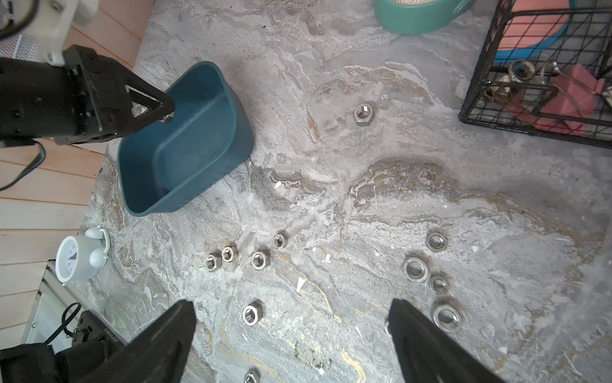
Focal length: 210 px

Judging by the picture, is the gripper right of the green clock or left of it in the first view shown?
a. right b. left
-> b. left
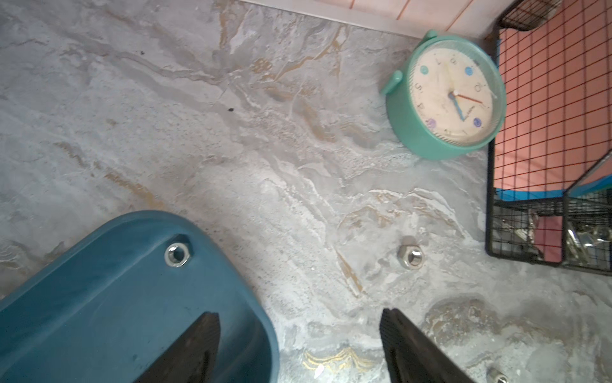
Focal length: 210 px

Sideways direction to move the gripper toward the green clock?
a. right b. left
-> a. right
